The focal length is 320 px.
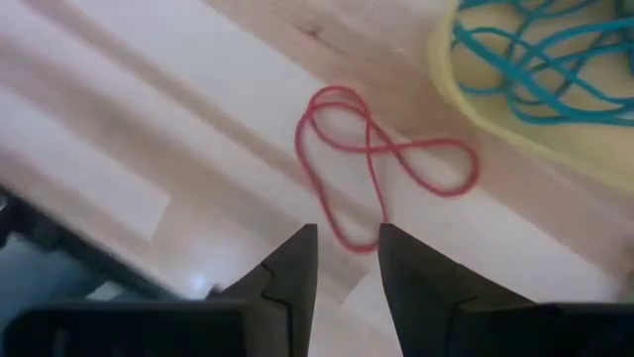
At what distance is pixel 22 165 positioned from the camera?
17.0 centimetres

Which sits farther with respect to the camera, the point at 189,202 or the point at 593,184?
the point at 189,202

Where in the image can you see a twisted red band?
(369, 150)

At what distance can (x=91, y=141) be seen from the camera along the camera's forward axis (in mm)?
159

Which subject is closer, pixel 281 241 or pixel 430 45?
pixel 430 45

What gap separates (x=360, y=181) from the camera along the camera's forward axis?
0.469ft

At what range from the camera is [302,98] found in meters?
0.14

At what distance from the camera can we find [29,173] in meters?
0.17

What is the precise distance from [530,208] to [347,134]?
3.27 inches

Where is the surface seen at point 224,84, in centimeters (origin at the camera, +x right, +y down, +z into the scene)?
(-4.0, -4.1, 13.9)

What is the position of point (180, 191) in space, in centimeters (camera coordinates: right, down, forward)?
(-6.8, 0.6, 16.0)

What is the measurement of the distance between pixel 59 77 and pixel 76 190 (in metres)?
0.06

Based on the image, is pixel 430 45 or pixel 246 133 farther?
pixel 246 133

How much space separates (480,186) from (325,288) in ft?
0.29

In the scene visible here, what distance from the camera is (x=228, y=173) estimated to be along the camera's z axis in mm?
152

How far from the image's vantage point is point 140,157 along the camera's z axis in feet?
0.52

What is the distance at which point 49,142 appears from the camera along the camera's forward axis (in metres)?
0.16

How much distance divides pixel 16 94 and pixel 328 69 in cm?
15.5
